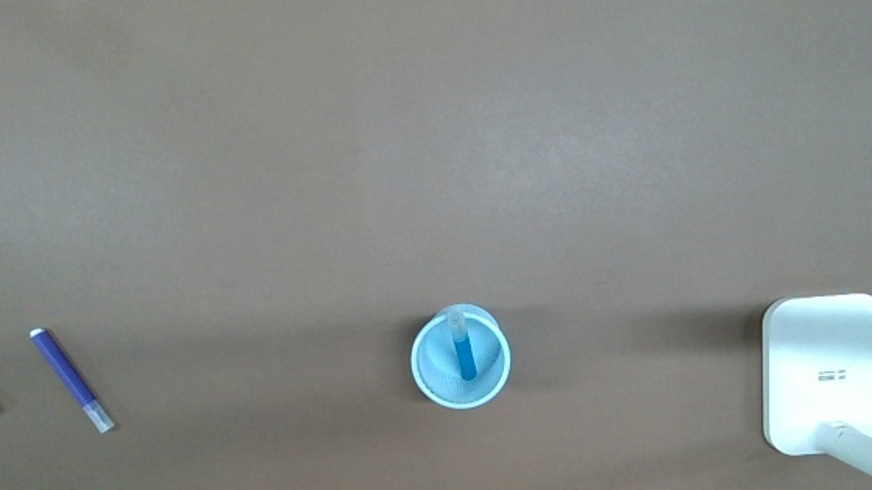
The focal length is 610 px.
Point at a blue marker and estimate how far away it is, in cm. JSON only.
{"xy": [42, 339], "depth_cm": 64.7}
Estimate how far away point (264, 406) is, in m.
0.66
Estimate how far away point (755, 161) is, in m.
0.60
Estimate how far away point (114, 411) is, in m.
0.67
